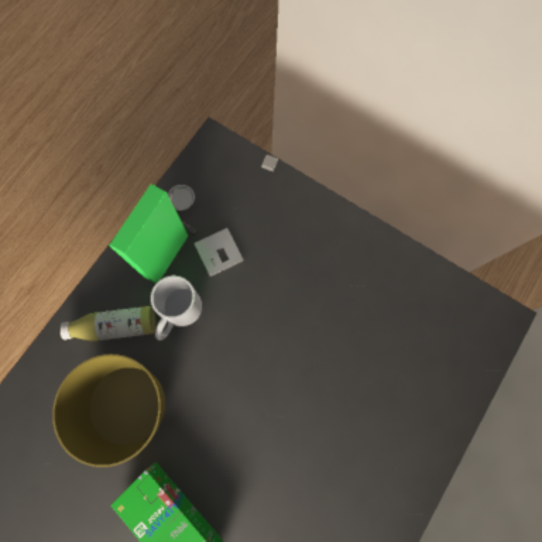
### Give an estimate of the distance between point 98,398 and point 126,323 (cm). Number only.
14.3

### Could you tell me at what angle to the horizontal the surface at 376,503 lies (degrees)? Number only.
0

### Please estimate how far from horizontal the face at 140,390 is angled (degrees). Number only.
0

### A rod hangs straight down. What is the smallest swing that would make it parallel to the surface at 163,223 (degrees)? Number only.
0

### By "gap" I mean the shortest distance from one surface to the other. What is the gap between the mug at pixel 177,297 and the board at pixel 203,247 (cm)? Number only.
4.0

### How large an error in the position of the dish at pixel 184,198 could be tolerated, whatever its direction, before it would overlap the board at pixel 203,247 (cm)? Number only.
7.0

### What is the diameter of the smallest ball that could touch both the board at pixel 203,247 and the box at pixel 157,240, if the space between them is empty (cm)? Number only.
2.0

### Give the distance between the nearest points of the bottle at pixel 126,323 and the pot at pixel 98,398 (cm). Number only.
4.5

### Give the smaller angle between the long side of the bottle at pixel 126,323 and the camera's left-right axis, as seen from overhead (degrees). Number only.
8

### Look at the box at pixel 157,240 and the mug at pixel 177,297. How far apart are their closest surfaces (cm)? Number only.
3.0

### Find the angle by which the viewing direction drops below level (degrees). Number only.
76

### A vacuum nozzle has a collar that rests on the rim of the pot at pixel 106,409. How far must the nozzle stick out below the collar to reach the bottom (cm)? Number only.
10.2

